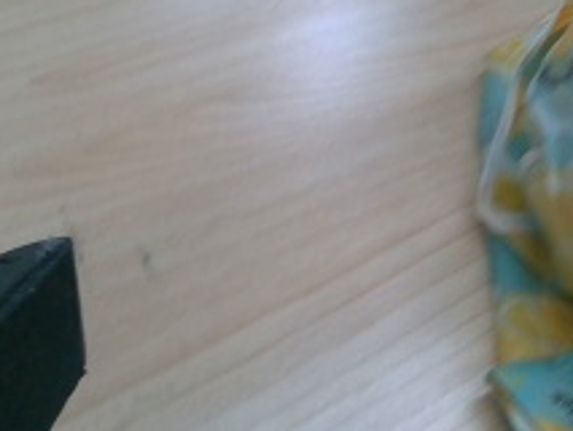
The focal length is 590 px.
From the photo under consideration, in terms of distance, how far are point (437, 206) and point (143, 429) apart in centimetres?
13.4

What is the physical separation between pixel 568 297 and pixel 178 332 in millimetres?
133

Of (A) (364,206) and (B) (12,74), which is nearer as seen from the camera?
(A) (364,206)

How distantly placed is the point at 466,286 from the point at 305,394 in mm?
70

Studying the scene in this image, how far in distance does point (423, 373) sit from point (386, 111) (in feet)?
0.41

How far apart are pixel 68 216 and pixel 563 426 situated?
0.18 m

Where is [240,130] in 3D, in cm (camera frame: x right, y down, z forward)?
(-2.0, -3.6, 25.3)

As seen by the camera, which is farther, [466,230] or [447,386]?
[466,230]

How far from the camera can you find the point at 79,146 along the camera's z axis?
245 mm

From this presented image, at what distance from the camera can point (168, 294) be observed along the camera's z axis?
0.20m

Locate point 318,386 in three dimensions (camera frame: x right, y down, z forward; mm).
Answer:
(10, 53, 181)

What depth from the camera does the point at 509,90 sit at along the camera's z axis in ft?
0.80

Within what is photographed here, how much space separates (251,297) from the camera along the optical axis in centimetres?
20.1

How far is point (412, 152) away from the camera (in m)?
0.25

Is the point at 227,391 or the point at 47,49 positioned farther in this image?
the point at 47,49

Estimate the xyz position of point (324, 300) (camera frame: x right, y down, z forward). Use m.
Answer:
(0.013, 0.029, 0.201)

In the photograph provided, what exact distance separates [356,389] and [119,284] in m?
0.09

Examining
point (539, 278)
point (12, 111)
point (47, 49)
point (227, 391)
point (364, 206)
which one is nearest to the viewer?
point (227, 391)

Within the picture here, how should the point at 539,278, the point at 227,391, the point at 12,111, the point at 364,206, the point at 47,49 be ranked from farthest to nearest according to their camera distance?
the point at 47,49 > the point at 12,111 > the point at 364,206 > the point at 539,278 > the point at 227,391

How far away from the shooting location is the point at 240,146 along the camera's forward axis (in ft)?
0.81

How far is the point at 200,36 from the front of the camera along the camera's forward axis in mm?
296

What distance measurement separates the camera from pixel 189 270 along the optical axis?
0.21m

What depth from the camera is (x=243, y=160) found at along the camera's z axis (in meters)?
0.24
